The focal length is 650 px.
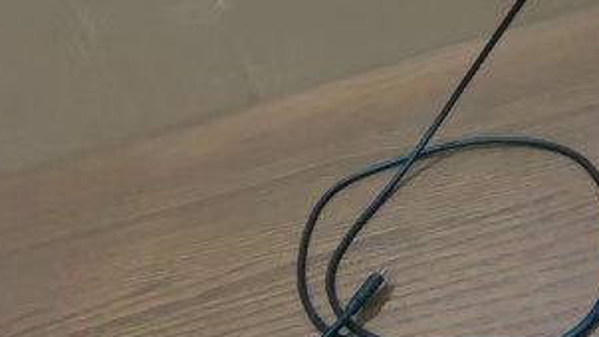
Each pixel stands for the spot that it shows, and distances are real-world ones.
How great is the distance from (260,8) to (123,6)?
13.9cm

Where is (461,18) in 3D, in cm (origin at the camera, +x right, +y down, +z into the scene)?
(15.3, -14.2, 59.7)

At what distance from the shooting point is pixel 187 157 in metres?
0.613

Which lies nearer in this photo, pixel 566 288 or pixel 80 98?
pixel 566 288

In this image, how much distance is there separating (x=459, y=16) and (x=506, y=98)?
134mm

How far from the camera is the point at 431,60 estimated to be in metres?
0.598

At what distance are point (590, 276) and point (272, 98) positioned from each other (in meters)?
0.396

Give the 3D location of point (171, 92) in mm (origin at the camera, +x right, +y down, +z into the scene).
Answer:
(-134, -81, 672)

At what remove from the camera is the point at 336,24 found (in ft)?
2.015

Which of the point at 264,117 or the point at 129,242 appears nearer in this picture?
the point at 129,242

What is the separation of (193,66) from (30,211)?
8.42 inches

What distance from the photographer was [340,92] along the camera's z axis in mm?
610

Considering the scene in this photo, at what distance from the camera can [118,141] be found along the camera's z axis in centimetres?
71.2

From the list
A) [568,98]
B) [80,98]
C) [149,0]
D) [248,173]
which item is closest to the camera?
[568,98]

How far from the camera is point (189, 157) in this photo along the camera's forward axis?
61.3 centimetres

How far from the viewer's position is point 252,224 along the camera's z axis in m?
0.479

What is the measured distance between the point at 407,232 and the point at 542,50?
0.766 feet

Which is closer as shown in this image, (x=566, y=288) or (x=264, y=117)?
(x=566, y=288)

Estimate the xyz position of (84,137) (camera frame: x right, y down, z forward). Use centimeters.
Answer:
(-23.9, -3.5, 71.4)

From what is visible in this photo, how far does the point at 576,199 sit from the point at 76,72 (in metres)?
0.509

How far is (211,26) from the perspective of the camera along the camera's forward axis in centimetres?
62.9

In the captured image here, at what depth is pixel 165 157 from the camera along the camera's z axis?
0.632 m

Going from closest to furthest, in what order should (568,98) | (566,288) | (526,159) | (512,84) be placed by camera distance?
(566,288) → (526,159) → (568,98) → (512,84)
